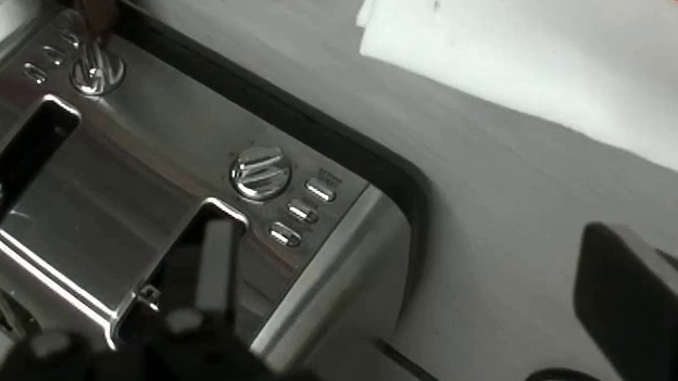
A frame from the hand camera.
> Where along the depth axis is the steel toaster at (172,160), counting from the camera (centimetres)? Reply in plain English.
The z-distance from the camera to the steel toaster at (172,160) is 43.4 centimetres.
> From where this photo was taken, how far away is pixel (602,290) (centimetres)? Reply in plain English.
The range from the camera to pixel (602,290) is 16.1 centimetres.
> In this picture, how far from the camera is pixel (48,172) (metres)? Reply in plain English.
The camera is separated from pixel (48,172) by 0.427 metres.
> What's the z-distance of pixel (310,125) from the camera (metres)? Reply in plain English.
From where the picture was taken, pixel (310,125) is about 0.459 metres away.
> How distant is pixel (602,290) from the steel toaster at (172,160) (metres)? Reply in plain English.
distance from the steel toaster at (172,160) to pixel (602,290) is roughly 0.310 metres
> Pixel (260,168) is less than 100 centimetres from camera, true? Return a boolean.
True
